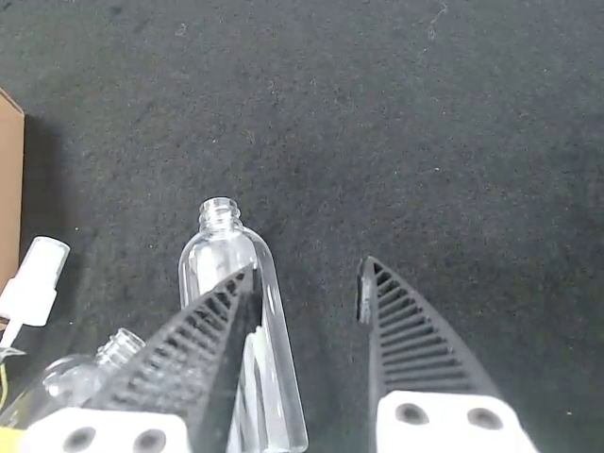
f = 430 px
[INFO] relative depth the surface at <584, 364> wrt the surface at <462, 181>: -1.7 inches
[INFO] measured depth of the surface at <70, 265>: 9.1 inches
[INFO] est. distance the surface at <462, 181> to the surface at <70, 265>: 8.2 inches
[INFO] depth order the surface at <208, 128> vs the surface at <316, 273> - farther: the surface at <208, 128>
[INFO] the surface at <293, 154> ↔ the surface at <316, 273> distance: 2.8 inches
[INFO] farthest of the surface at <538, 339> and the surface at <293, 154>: the surface at <293, 154>
